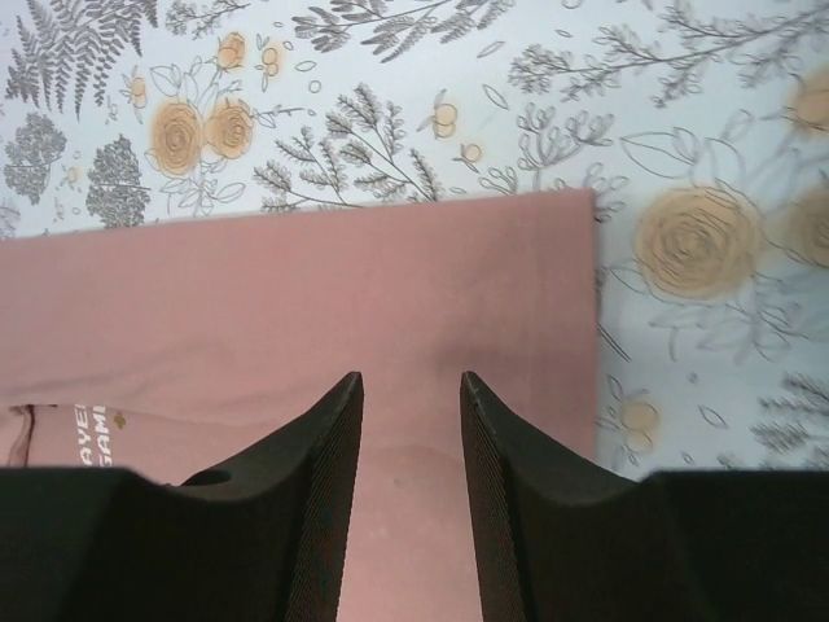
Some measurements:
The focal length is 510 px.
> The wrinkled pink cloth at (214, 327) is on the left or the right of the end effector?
Left for the wrinkled pink cloth.
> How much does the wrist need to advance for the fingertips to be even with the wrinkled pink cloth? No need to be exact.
About 0.09 m.
